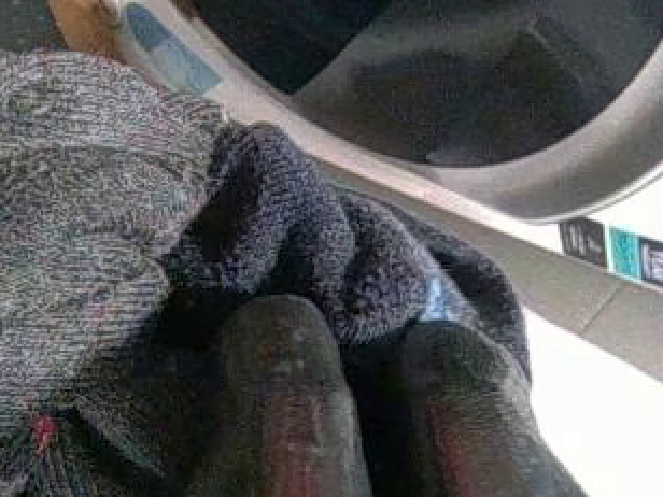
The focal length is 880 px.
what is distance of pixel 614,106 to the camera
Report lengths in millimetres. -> 432 millimetres
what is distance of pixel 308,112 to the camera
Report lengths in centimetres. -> 65 centimetres
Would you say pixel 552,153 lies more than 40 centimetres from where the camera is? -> yes
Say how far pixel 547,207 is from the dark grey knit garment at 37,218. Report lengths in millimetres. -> 436 millimetres
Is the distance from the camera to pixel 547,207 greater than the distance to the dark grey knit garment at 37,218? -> yes
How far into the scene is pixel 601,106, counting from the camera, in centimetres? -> 44 centimetres
